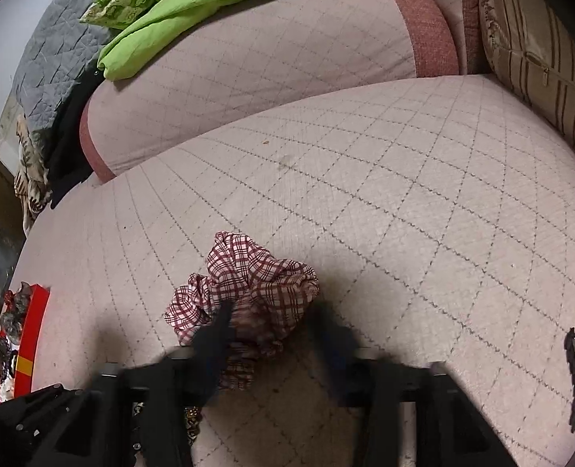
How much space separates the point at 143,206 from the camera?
26.5cm

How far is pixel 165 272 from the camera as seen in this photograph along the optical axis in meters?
0.184

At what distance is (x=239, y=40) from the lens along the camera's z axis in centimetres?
27.1

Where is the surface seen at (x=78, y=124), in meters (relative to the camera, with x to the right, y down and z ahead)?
(-0.509, -0.281, 0.387)

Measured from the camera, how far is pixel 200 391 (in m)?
0.058

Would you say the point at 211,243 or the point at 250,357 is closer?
the point at 250,357

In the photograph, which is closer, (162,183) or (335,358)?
(335,358)

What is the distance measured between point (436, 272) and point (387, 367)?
7.4cm

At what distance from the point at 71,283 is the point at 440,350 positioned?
0.400 meters

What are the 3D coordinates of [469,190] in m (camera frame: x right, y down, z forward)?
(0.131, -0.032, 0.136)

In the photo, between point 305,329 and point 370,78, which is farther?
point 370,78

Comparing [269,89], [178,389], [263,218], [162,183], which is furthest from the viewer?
[269,89]

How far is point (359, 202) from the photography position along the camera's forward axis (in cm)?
16.1

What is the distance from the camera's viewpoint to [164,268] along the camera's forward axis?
0.615 feet

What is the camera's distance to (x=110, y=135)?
0.366 meters

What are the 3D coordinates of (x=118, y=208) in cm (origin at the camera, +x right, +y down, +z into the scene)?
(-24.6, -4.0, 29.5)

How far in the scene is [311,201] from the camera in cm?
17.6

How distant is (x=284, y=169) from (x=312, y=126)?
76 millimetres

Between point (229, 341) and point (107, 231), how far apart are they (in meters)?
0.290

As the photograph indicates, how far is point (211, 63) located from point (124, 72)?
0.544 ft

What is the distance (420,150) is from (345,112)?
0.354ft

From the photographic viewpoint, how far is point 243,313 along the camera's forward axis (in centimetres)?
10.2

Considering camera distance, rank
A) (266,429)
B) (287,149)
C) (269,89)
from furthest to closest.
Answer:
(269,89) → (287,149) → (266,429)
